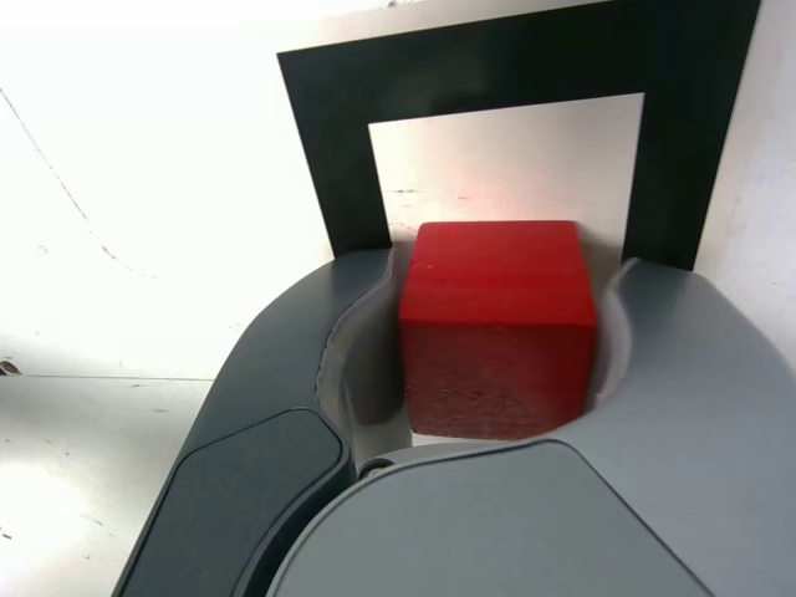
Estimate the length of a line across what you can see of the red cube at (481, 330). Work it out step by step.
Actual size ≈ 4.0 cm
Opposite edges: (401, 330), (596, 330)
Apparent size = 596 - 401 = 195 px
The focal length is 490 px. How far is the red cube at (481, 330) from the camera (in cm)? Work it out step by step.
Depth = focal length × actual size / apparent size = 490 × 4.0 / 195 = 10.1 cm
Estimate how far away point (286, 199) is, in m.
0.134
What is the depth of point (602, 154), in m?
0.113
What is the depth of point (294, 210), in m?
0.136
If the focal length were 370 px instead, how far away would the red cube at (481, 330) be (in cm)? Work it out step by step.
Depth = focal length × actual size / apparent size = 370 × 4.0 / 195 = 7.6 cm
